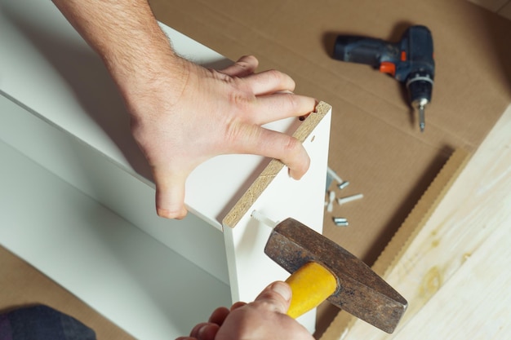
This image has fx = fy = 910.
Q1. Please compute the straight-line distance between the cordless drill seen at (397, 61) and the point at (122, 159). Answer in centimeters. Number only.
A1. 63.1

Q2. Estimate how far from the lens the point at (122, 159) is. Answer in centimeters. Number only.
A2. 91.8

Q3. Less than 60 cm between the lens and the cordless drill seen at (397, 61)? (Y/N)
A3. N

